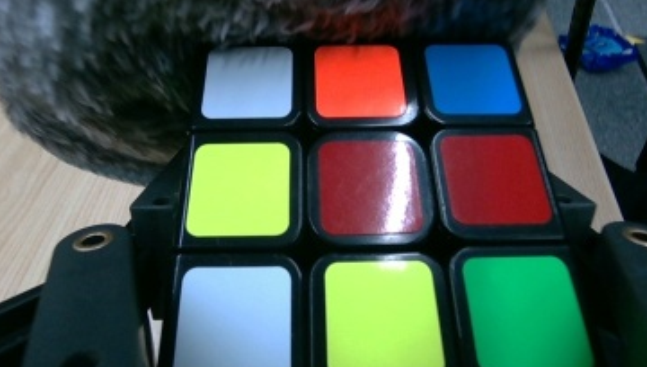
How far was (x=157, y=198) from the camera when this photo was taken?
7.6 cm

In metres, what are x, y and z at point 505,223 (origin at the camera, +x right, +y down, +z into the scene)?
(0.032, 0.007, 0.069)

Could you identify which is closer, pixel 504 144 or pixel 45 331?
pixel 45 331

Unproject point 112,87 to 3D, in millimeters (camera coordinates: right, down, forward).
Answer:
(-47, -22, 86)

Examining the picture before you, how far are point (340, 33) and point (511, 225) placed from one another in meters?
0.050

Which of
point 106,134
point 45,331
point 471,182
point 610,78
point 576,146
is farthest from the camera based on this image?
point 610,78

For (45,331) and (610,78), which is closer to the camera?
(45,331)

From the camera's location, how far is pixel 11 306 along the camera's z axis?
0.065m

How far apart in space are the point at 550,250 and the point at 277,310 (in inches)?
1.86

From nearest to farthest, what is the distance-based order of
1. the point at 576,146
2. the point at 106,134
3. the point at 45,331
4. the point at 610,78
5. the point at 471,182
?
the point at 45,331
the point at 471,182
the point at 106,134
the point at 576,146
the point at 610,78

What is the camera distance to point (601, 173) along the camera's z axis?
216 mm

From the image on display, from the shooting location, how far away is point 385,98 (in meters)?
0.079

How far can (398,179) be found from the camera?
0.239 ft

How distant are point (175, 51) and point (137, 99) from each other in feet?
0.056

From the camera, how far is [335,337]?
2.42 inches

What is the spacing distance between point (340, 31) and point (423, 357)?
0.204 feet

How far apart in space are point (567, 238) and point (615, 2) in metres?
1.713

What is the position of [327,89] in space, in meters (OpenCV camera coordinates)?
(0.001, -0.019, 0.079)

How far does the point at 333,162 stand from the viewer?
0.074 metres

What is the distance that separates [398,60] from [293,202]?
38mm

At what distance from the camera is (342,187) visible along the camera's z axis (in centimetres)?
7.2

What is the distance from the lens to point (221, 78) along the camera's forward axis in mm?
79
